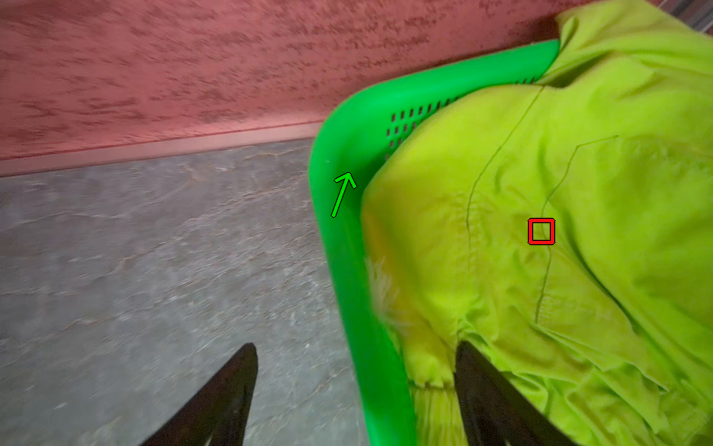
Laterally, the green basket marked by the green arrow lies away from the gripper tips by 0.1cm left.
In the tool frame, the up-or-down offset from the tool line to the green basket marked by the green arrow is 3.4cm up.
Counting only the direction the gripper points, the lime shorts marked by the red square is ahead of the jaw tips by 10.2cm.
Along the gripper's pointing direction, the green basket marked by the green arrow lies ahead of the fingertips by 10.6cm.
